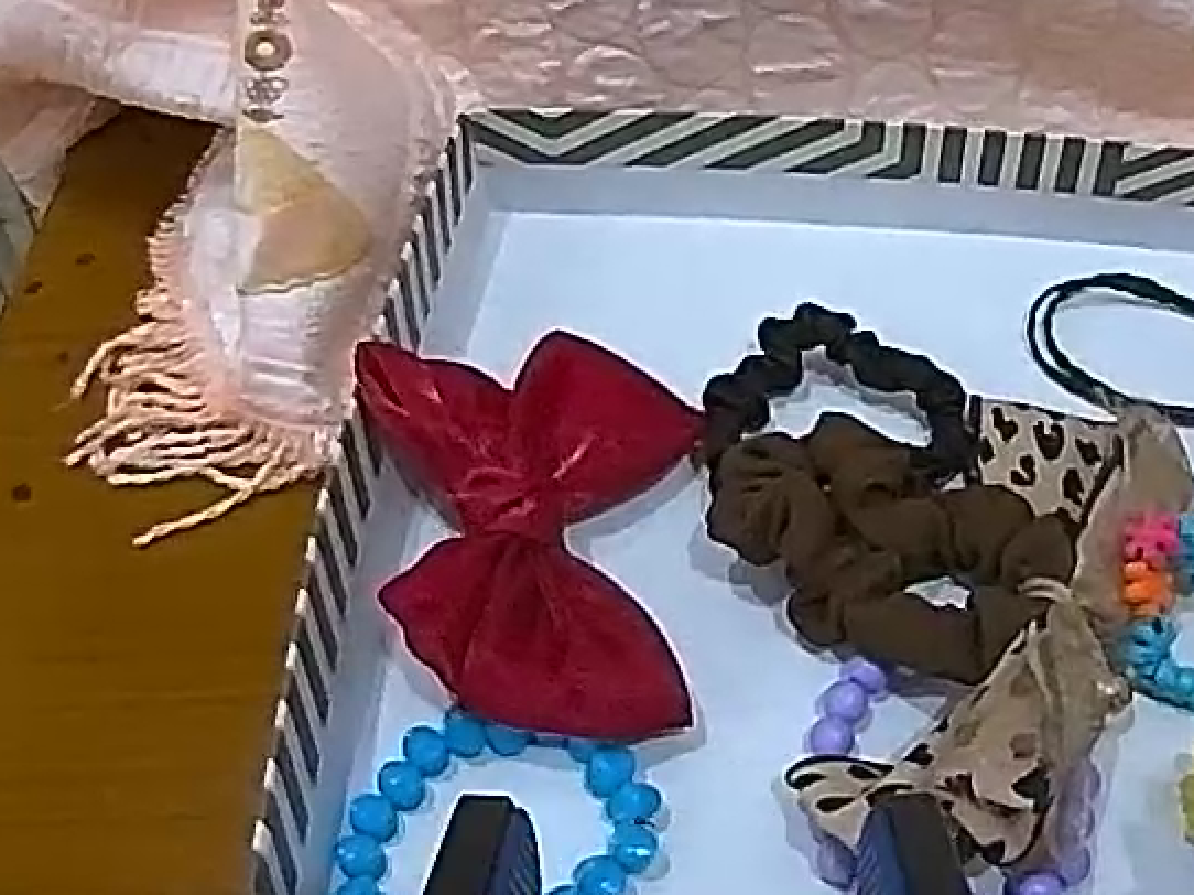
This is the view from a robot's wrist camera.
The overall length of the brown scrunchie works out to 7.7 cm.
The distance from the camera to the striped tray is 37.6 cm.
The red bow has a depth from the camera of 27.3 cm.
The direct distance between the red bow near 525,635 and the brown scrunchie near 831,505 works out to 6.9 cm.
